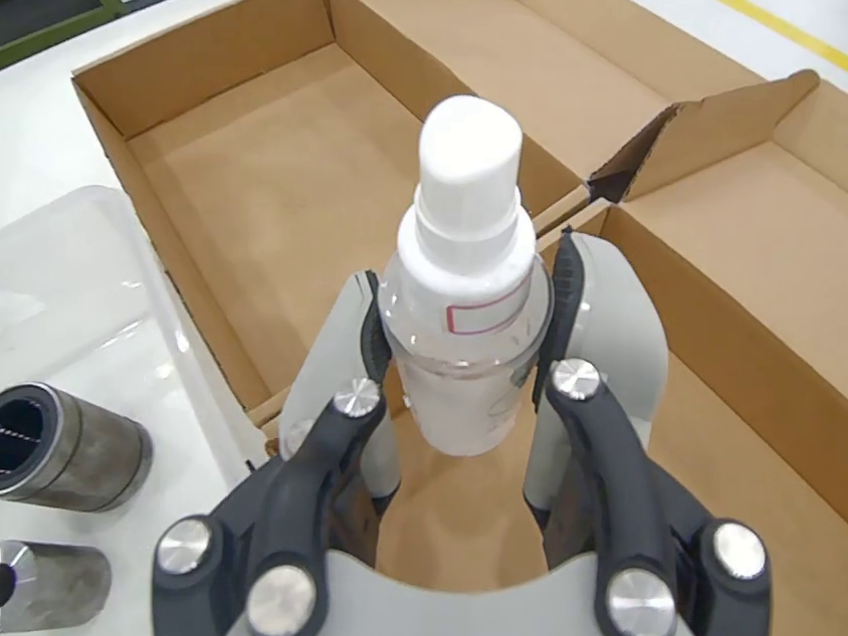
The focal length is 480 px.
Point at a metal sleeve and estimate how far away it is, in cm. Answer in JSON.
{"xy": [58, 447], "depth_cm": 19.8}
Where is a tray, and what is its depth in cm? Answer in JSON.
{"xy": [92, 197], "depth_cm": 23.1}
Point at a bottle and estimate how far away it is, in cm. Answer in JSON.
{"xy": [469, 235], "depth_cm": 8.0}
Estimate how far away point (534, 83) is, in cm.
34.4
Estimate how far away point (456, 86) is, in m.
0.33
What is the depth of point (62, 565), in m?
0.20
